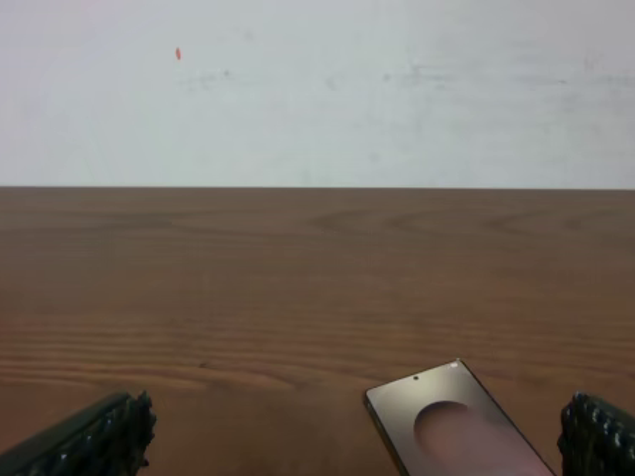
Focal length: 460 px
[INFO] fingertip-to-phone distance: 19.5 cm
